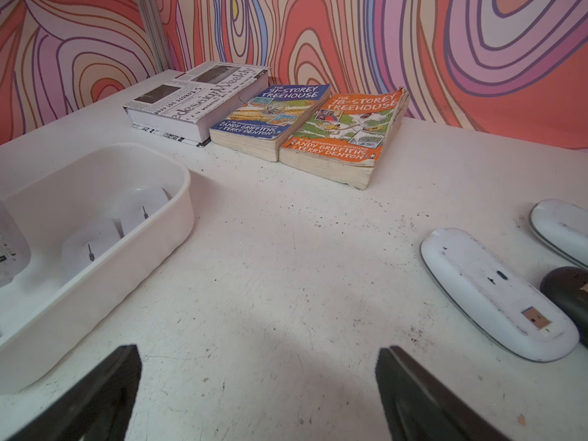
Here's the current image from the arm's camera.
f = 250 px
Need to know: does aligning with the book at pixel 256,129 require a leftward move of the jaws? yes
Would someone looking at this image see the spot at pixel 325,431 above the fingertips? no
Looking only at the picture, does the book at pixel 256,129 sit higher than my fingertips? yes
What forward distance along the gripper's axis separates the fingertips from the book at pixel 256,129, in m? 0.339 m
